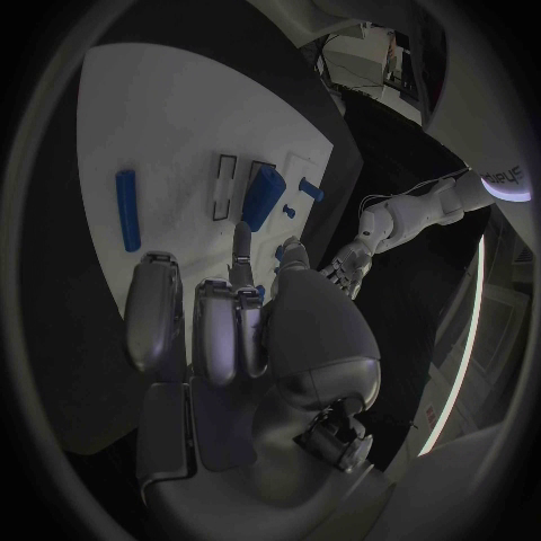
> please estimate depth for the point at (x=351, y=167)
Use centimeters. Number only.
44.7
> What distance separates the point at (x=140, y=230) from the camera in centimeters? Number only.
10.6
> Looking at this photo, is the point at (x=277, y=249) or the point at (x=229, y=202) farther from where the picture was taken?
point at (x=277, y=249)
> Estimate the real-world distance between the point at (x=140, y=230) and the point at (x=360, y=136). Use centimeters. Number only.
145.3
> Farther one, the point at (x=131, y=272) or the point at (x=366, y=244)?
point at (x=366, y=244)
